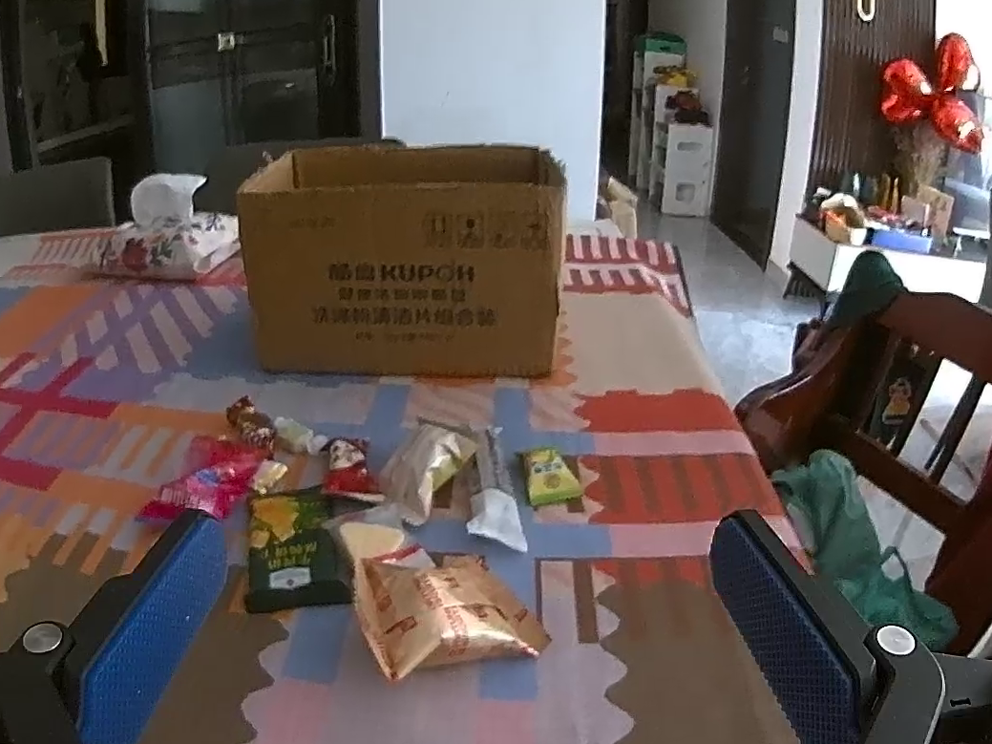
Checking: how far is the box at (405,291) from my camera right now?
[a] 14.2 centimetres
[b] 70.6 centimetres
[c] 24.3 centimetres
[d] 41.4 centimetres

[d] 41.4 centimetres

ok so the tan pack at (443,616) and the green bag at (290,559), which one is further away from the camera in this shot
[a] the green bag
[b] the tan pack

[a] the green bag

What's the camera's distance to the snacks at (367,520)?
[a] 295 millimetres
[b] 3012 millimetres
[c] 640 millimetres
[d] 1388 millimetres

[a] 295 millimetres

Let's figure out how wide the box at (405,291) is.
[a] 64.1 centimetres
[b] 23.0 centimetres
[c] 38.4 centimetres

[b] 23.0 centimetres

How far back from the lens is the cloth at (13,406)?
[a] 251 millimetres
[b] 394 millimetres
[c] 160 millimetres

[b] 394 millimetres

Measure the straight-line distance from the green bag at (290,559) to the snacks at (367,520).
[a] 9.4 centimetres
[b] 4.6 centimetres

[b] 4.6 centimetres

